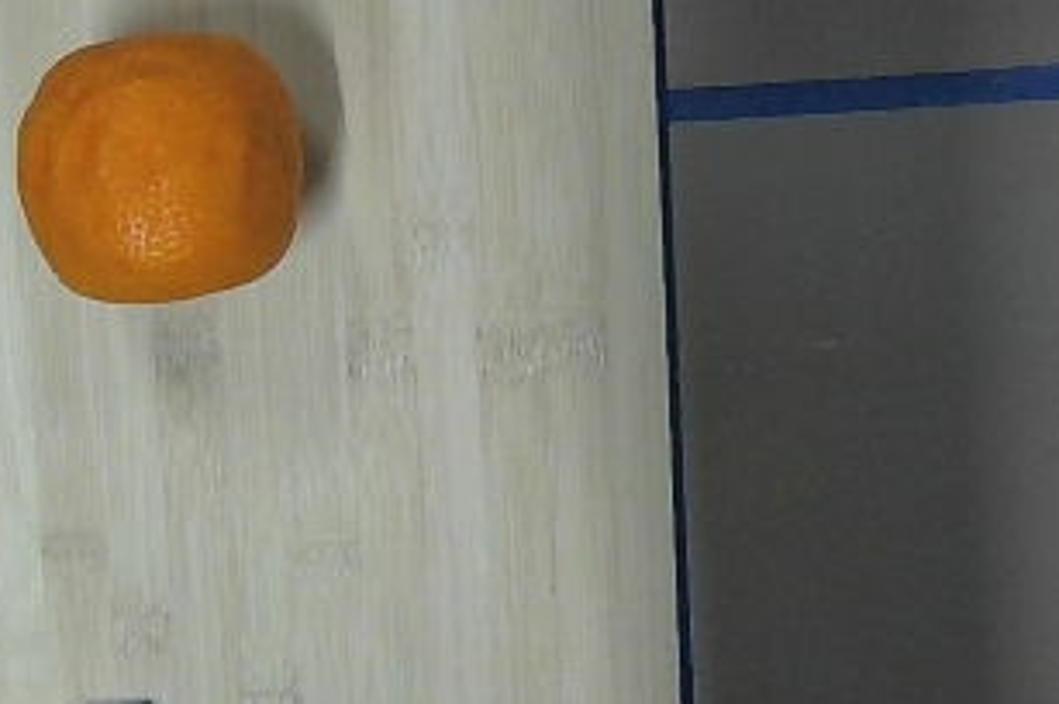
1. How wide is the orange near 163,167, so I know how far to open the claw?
0.072m
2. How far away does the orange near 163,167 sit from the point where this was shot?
0.393m
